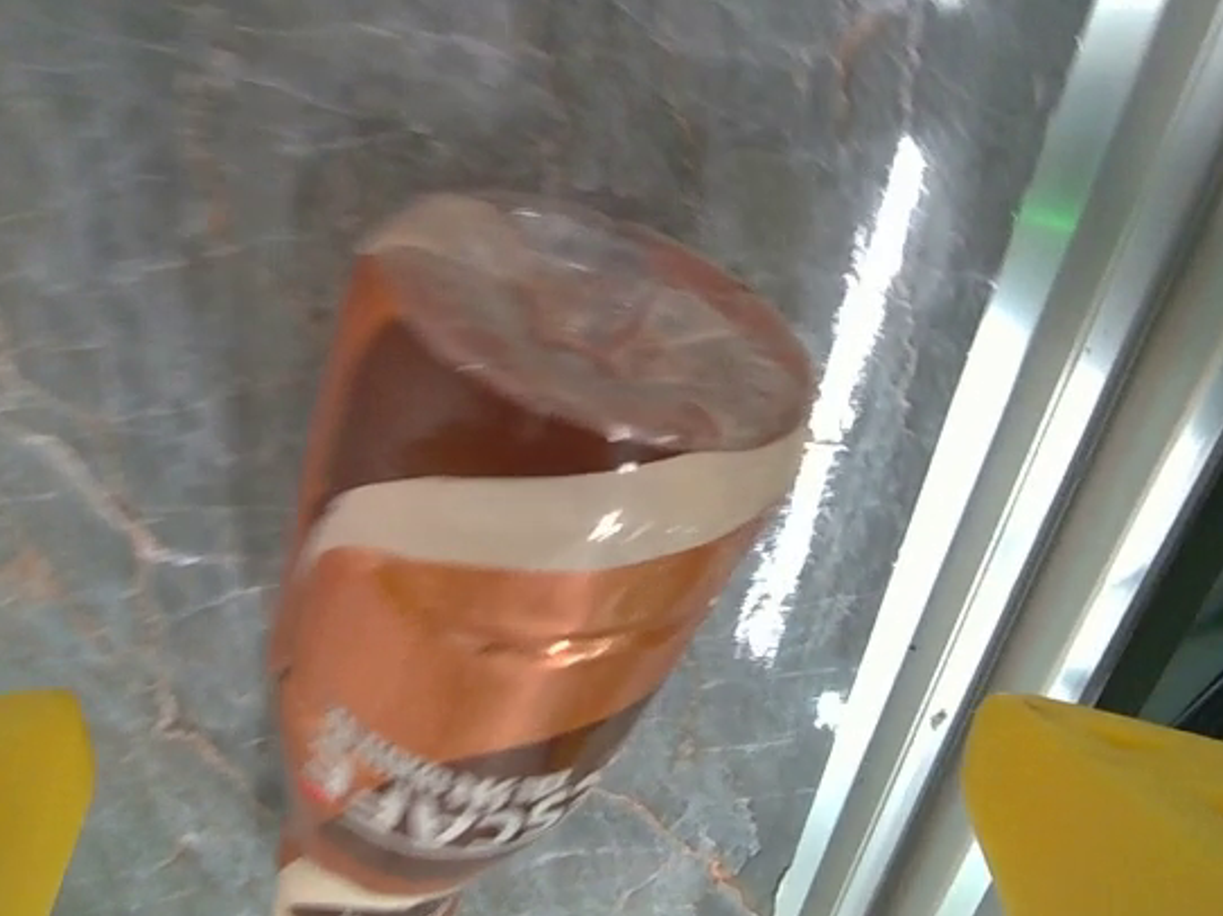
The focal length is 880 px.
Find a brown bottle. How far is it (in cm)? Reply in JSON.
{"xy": [515, 542], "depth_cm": 9.1}
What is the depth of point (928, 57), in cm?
12.5
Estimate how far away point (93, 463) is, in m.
0.161
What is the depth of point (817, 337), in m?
0.144
